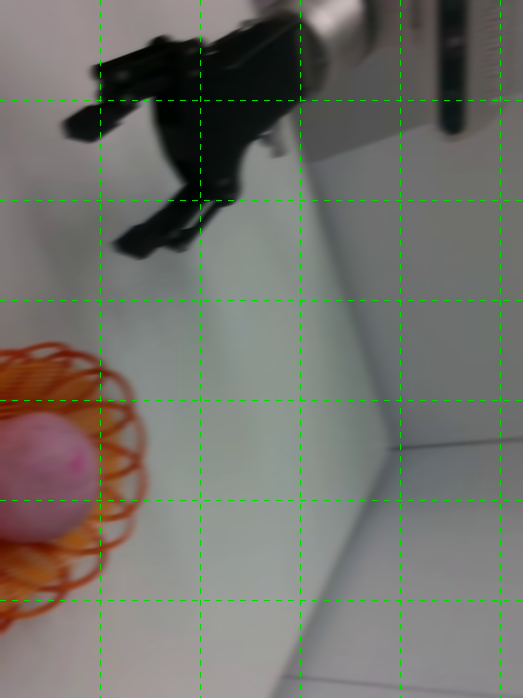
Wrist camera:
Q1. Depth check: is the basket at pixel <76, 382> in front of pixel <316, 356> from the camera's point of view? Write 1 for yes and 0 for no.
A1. 1

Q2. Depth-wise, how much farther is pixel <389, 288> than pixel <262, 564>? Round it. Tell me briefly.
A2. Just about 10 in.

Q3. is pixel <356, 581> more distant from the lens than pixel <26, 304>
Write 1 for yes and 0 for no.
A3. 1

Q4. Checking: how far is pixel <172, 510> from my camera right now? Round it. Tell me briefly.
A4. Depth: 18 in.

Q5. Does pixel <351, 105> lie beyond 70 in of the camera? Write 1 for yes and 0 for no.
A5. 0

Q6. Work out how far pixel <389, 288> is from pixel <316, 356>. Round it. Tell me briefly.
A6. 6 in

